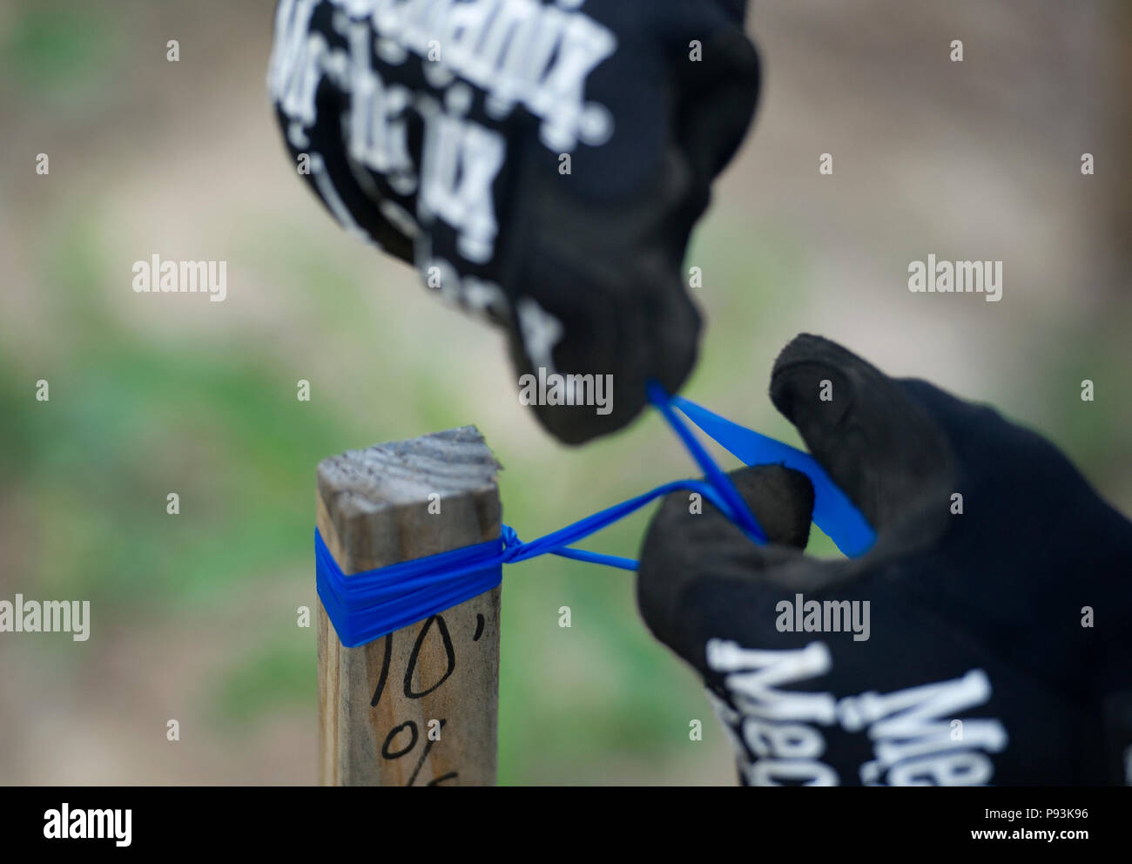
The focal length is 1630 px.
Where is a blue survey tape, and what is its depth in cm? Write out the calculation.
Location: (487, 559)
Endpoints: (324, 604), (818, 464)
Span in the image = sqrt((818 - 324)**2 + (604 - 464)**2) = 513 px
True span ~ 10.6 cm
Depth = focal length * true span / span in the image = 1630 * 10.6 / 513 = 33.7 cm
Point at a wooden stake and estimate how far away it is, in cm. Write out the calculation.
Location: (433, 657)
Endpoints: (408, 783), (415, 440)
Span in the image = sqrt((415 - 408)**2 + (783 - 440)**2) = 343 px
True span ~ 7.3 cm
Depth = focal length * true span / span in the image = 1630 * 7.3 / 343 = 34.7 cm
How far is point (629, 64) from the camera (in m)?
0.28
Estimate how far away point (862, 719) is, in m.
0.30
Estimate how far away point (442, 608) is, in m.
0.34
